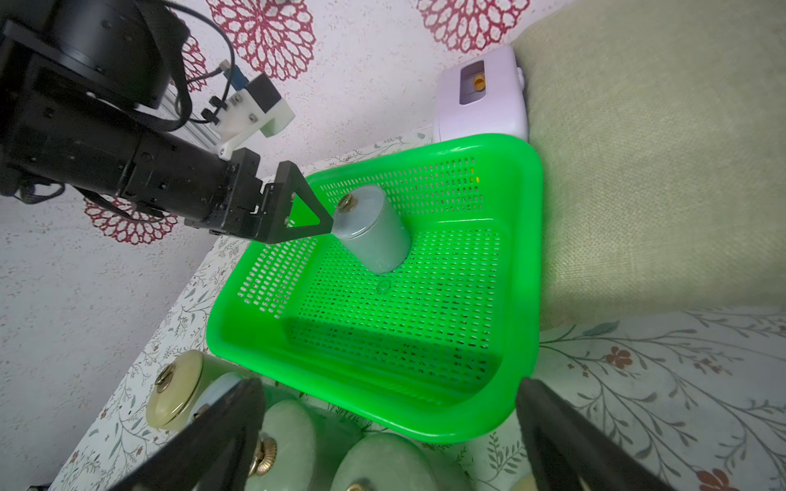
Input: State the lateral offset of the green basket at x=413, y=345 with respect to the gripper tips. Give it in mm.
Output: Right: 24 mm
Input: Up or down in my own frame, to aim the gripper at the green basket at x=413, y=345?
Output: Down
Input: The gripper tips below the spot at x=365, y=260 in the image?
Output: Yes
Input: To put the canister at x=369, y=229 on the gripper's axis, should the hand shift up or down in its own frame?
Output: Down
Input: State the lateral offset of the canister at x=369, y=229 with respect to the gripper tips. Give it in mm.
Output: Left: 25 mm
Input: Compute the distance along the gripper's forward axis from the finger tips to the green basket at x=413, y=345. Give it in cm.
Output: About 16.3 cm
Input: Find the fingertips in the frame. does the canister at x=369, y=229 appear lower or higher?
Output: Higher
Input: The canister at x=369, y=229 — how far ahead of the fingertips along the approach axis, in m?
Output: About 0.224 m
